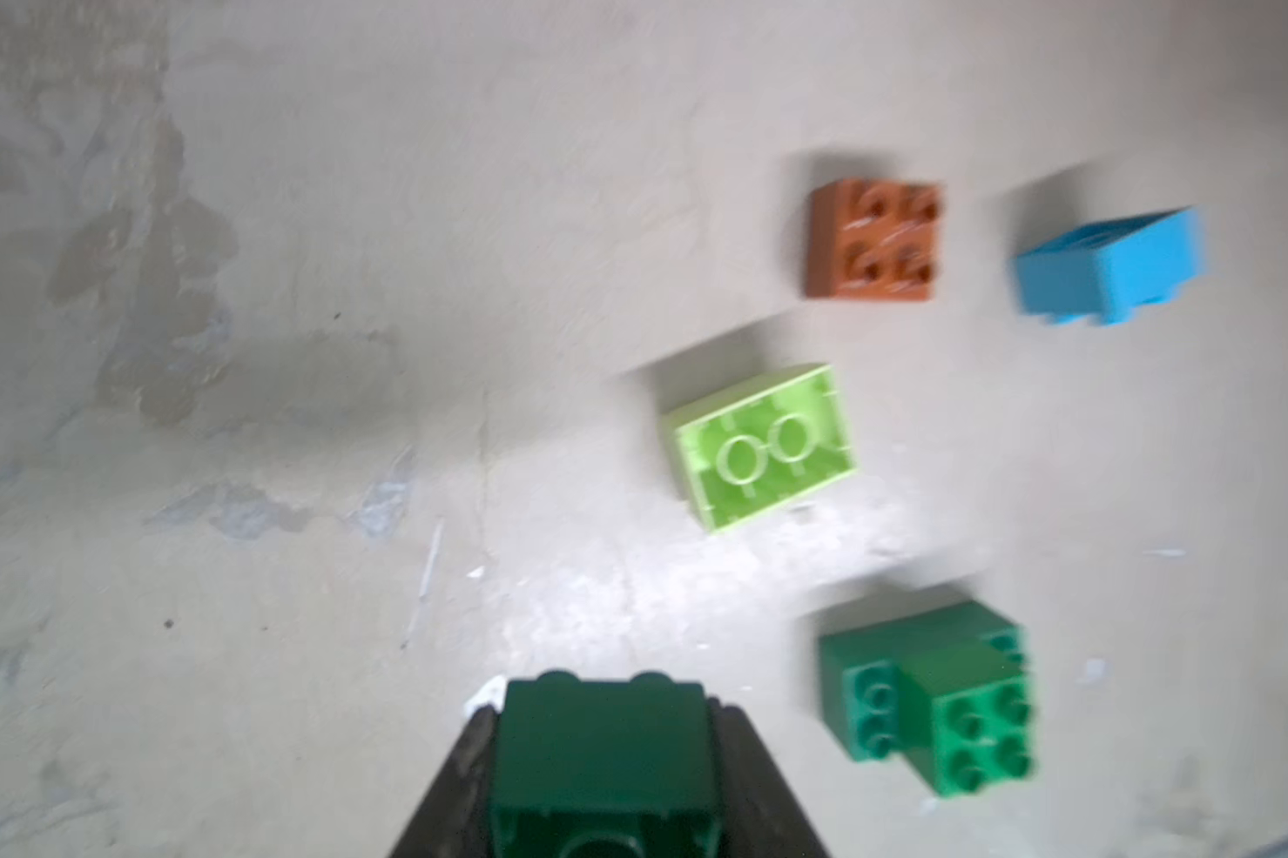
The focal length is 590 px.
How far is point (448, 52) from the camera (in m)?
0.155
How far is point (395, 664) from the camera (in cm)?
17.3
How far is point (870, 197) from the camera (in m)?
0.162
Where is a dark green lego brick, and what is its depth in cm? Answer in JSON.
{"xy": [603, 791], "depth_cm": 7.3}
